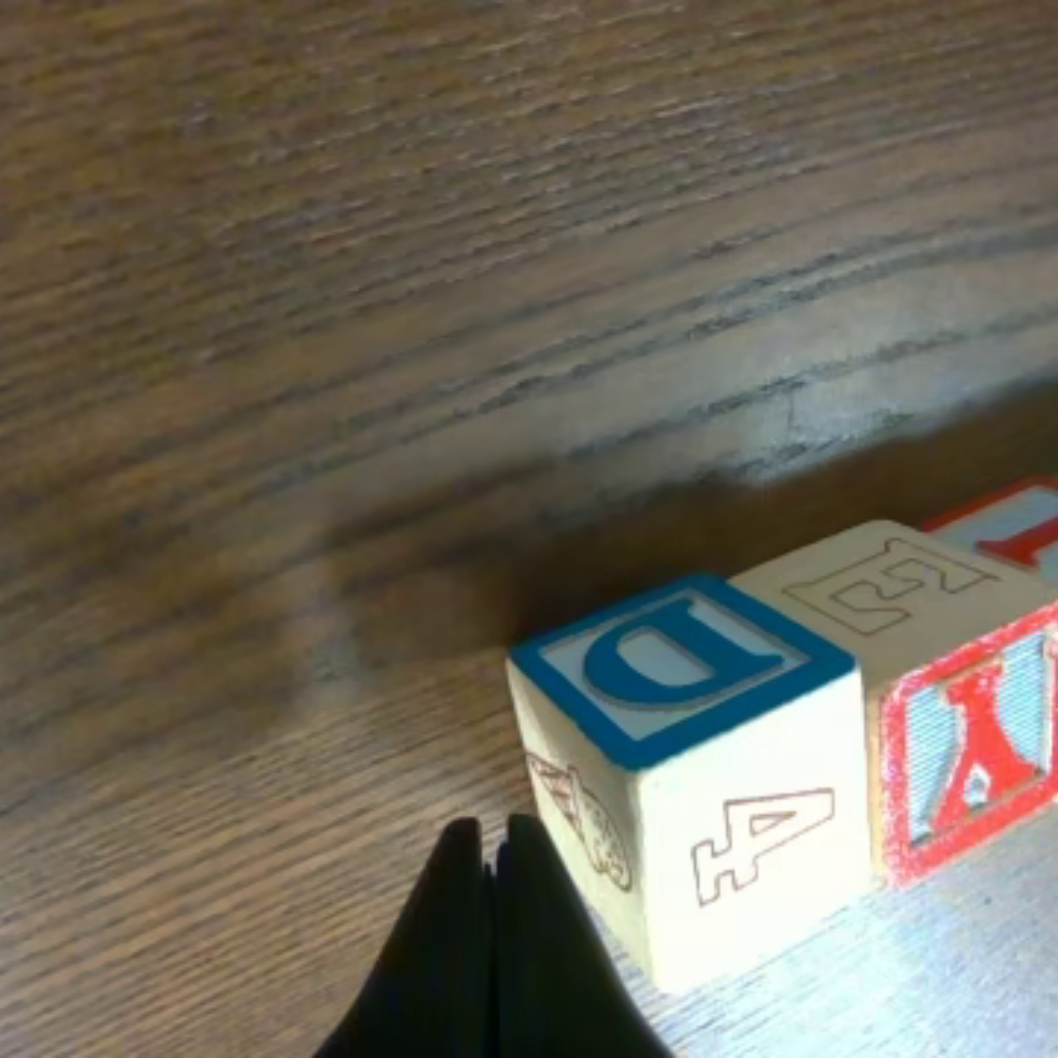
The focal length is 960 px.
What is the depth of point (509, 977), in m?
0.065
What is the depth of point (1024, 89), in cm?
12.4
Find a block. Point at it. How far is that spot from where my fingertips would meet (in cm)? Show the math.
Where the fingertips would meet: pixel (491, 868), depth ≈ 9.5 cm
Block: pixel (686, 700), depth ≈ 10.0 cm
Forward = object depth - fingertip depth = 10.0 - 9.5 = 0.5 cm
Right of the fingertips ≈ 2.0 cm
Down from the fingertips ≈ -1.6 cm
Straight-line distance = √(forward² + right² + down²) = √(0.5² + 2.0² + (-1.6)²) = 2.6 cm
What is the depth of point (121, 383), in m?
0.090
